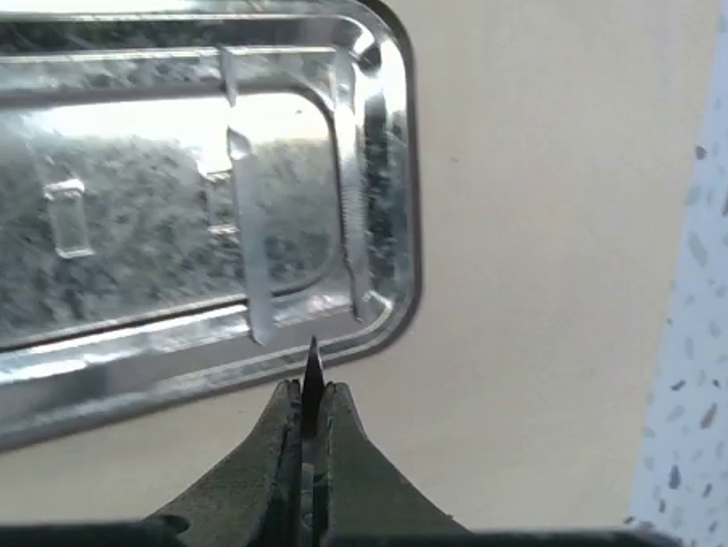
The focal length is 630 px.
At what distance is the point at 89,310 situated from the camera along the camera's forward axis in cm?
24.6

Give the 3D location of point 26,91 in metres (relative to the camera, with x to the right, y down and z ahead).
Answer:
(-0.120, -0.065, 0.221)

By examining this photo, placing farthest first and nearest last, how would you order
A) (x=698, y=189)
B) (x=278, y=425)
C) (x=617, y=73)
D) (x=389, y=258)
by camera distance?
(x=698, y=189)
(x=617, y=73)
(x=389, y=258)
(x=278, y=425)

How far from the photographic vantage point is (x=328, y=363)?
0.30 m

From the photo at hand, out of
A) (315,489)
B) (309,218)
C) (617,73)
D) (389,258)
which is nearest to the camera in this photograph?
(315,489)

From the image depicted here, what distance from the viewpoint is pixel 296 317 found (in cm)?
29.0

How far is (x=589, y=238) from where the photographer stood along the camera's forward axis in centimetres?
37.1

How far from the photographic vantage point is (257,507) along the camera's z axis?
0.08 m

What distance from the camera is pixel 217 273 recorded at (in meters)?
0.27

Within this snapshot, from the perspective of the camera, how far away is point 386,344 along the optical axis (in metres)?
0.32

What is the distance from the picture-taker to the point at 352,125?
28.3 centimetres

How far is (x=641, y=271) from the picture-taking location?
399 millimetres

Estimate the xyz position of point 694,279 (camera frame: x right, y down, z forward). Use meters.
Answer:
(0.227, 0.005, 0.433)

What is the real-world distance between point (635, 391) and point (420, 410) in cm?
17.4

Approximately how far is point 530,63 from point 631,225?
126 millimetres

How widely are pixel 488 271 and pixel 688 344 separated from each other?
200 millimetres

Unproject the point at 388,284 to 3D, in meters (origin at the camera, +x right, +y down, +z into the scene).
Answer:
(0.012, 0.006, 0.309)

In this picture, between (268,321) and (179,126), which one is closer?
(179,126)

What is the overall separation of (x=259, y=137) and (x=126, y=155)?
0.178 feet

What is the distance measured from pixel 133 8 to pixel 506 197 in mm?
199

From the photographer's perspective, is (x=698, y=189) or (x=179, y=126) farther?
(x=698, y=189)

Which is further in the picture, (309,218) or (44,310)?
(309,218)

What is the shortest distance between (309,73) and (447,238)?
4.24 inches
